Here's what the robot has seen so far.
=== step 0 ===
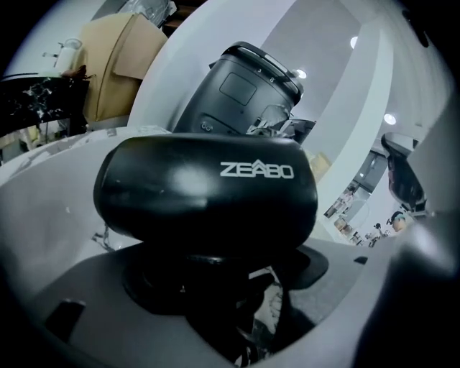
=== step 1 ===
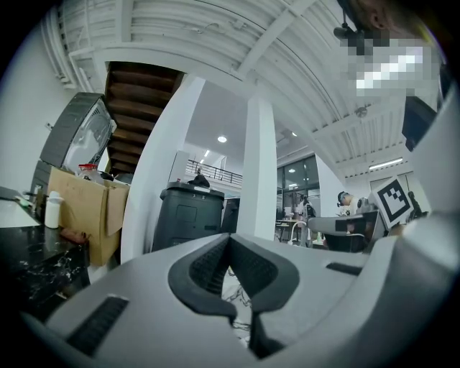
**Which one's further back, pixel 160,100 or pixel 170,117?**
pixel 160,100

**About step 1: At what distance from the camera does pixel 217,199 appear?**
around 96.2 centimeters

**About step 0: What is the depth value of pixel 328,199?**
around 37.2 centimeters

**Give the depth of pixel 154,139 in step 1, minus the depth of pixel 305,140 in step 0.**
20.8 centimeters

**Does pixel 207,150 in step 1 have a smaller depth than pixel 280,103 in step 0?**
no

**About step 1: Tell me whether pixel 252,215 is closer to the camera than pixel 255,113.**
yes

